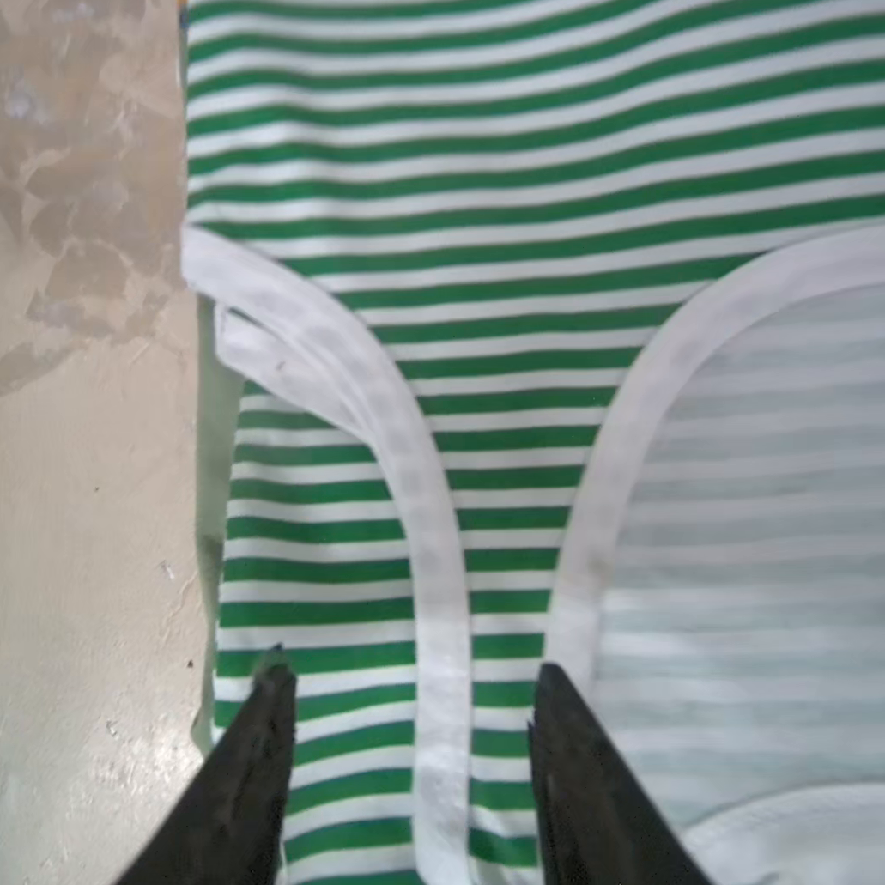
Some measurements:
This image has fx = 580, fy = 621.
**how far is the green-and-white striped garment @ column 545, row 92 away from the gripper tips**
about 0.141 m

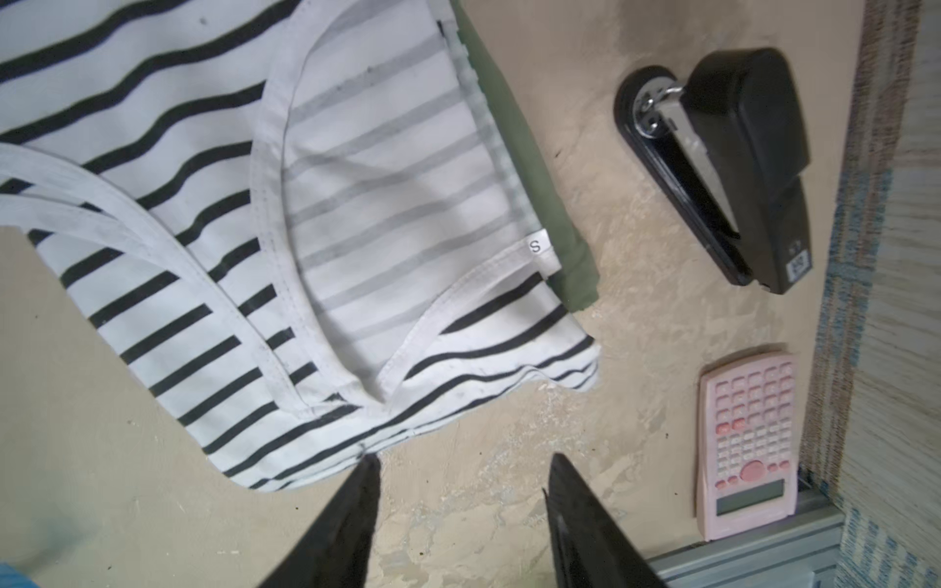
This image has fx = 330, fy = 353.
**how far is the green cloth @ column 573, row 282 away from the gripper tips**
about 0.126 m

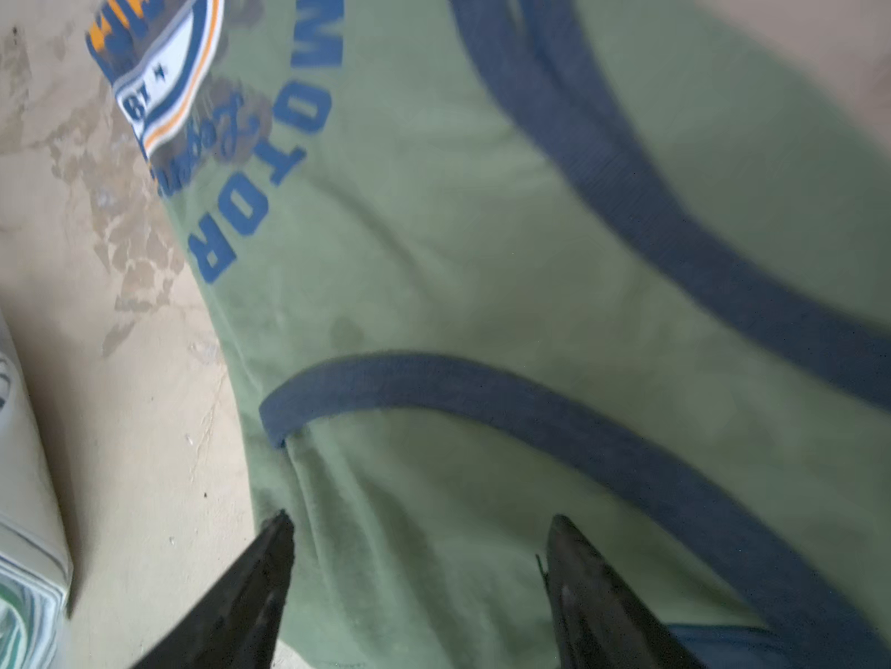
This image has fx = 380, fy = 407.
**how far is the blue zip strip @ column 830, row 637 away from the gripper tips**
about 0.112 m

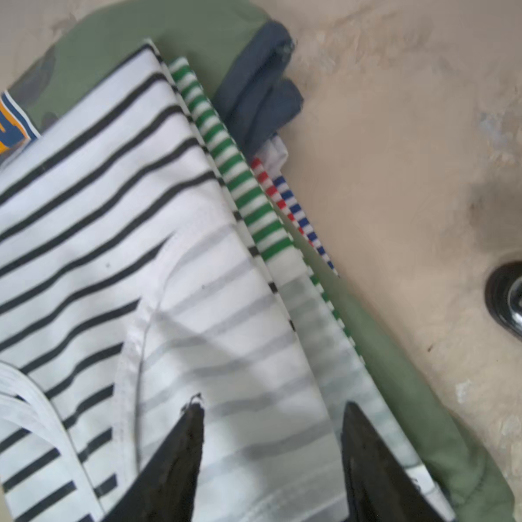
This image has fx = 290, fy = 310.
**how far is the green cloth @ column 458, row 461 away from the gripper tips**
about 0.109 m

